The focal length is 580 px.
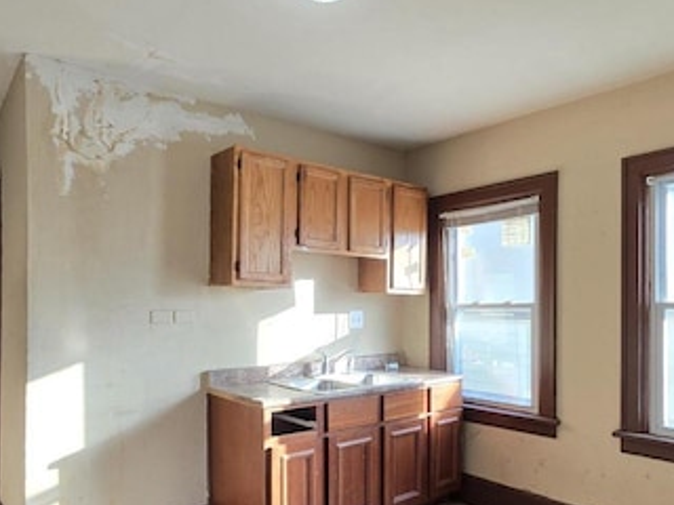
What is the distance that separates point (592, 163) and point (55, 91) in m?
2.89

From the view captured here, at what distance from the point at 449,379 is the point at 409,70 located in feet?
6.38

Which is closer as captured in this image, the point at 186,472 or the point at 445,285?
the point at 186,472

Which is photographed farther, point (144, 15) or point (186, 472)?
point (186, 472)

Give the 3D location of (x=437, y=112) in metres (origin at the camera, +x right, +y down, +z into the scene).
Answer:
(0.63, -0.85, 3.69)

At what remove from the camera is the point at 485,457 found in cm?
368

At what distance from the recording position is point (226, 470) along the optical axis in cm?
310

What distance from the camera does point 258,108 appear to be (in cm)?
363

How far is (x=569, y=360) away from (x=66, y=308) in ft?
9.12

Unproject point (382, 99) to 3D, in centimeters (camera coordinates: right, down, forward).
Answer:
(27, -87, 347)

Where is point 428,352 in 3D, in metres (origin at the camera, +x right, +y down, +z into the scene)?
(0.68, 0.76, 4.19)

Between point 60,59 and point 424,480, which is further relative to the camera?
point 424,480

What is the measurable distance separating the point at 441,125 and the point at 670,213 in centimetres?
153

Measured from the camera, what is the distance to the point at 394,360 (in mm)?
4296

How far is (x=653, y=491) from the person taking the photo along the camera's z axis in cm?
285

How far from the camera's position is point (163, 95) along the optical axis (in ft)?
10.9

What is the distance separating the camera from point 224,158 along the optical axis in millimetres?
3368

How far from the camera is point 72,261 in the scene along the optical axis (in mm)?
2945

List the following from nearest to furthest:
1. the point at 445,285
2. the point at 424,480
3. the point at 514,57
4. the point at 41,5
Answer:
the point at 41,5 < the point at 514,57 < the point at 424,480 < the point at 445,285

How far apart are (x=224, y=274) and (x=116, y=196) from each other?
27.3 inches

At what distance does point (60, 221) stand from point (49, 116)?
0.52 metres

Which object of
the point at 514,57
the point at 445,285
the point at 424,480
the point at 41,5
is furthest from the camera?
the point at 445,285

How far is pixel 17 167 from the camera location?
309 centimetres
